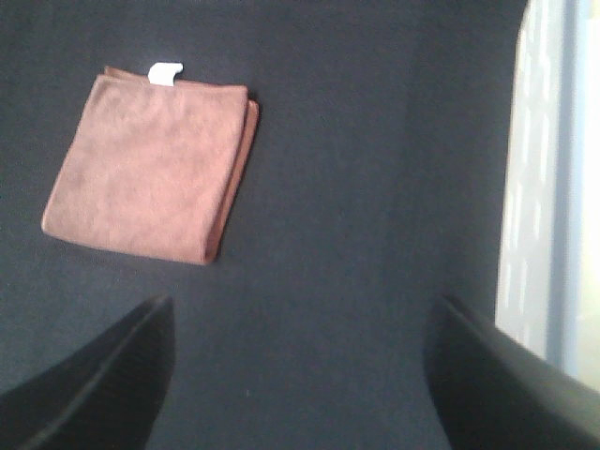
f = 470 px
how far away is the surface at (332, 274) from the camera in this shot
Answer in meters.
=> The camera is 0.396 m from the surface at (332, 274).
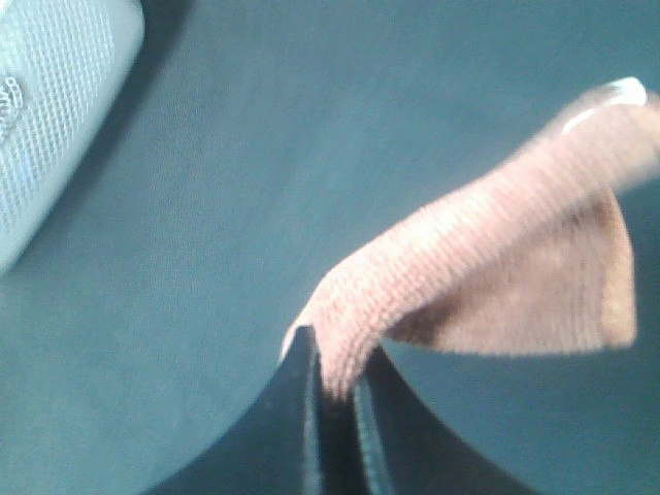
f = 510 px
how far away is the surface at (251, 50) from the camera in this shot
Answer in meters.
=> The camera is 0.568 m from the surface at (251, 50).
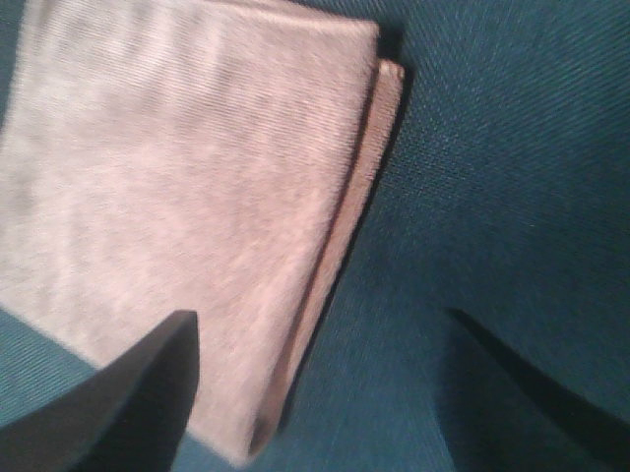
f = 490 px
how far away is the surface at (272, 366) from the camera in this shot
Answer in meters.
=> The camera is 0.191 m from the surface at (272, 366).
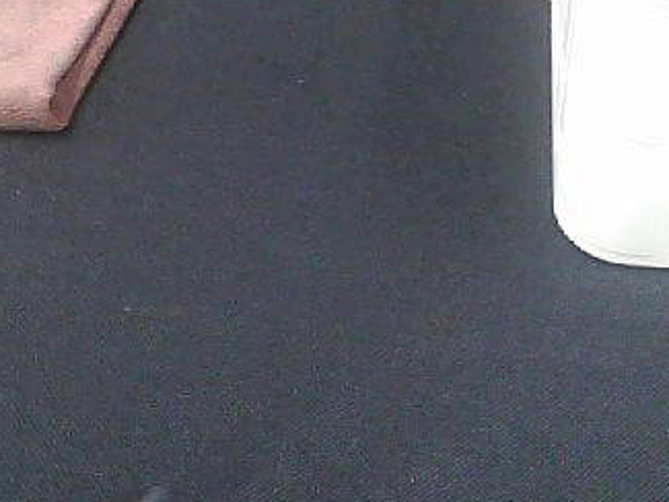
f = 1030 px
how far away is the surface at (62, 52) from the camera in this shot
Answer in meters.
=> The camera is 0.533 m from the surface at (62, 52).
